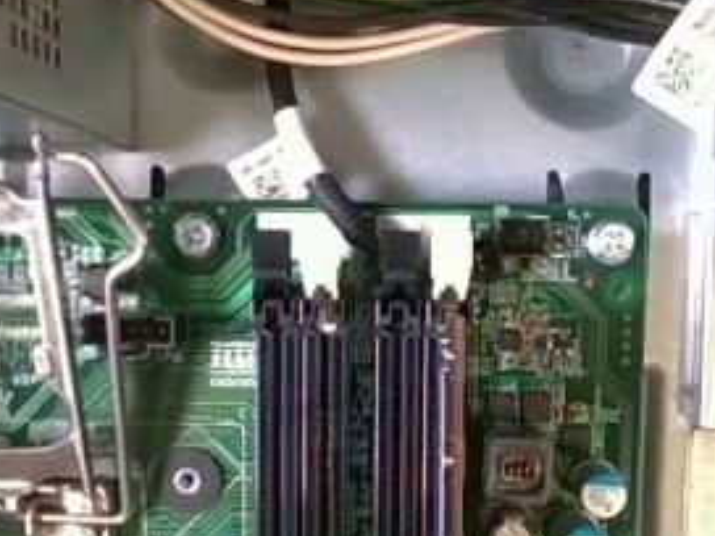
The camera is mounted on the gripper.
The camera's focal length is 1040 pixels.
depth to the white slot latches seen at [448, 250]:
165 mm.
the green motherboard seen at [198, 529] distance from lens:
184 mm.
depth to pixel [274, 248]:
168 mm.
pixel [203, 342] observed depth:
183 mm.
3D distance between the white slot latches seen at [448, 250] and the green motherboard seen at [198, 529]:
68 mm.
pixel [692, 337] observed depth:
189 mm.
